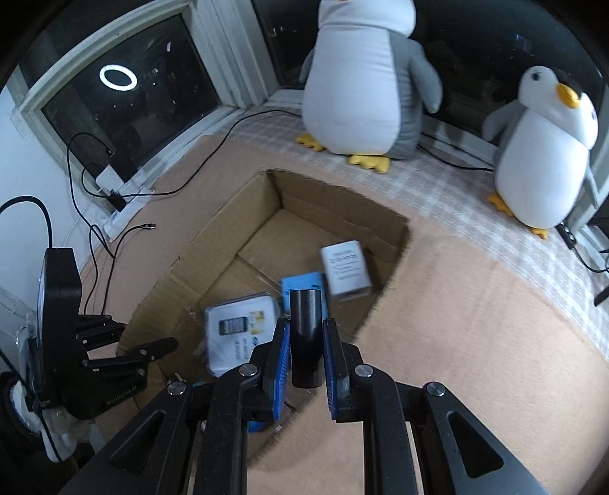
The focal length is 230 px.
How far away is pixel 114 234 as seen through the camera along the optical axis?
1.145 feet

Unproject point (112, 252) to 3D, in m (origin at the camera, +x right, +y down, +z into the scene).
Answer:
(-0.371, -0.024, 0.339)

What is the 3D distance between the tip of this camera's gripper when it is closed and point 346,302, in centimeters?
8.9

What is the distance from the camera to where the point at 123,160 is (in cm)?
32.1

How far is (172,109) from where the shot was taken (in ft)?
1.298

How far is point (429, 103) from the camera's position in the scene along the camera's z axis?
0.199m

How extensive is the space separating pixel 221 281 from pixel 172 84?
0.487 m

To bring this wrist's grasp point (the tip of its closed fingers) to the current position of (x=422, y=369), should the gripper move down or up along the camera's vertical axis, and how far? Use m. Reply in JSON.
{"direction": "down", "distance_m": 0.055}

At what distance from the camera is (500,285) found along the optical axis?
0.184 meters

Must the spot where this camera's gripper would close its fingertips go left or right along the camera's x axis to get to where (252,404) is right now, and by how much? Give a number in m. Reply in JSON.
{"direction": "left", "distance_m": 0.018}

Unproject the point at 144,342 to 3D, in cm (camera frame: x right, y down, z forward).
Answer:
(-17.3, 8.3, 19.9)

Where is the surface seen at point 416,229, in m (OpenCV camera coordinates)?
(0.122, -0.039, 0.236)

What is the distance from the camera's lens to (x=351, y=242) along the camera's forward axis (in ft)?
0.687

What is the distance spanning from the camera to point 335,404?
0.068 m

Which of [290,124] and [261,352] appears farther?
[290,124]

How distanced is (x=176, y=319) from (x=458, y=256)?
1.028ft

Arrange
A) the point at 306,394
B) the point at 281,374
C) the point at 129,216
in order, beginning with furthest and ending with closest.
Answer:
the point at 129,216, the point at 306,394, the point at 281,374

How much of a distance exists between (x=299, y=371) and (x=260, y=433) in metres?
0.114

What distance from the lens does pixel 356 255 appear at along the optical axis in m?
0.204

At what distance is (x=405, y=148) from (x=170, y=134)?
1.677ft

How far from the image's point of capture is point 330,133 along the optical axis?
28.1cm

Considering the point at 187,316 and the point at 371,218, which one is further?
the point at 187,316

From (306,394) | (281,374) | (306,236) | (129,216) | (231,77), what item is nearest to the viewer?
(281,374)

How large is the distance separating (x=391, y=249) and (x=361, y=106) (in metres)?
0.178

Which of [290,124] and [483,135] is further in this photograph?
[290,124]

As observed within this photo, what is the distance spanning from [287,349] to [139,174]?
18.69 inches

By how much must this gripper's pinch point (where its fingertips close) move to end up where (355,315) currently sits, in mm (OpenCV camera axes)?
(44, 8, 74)
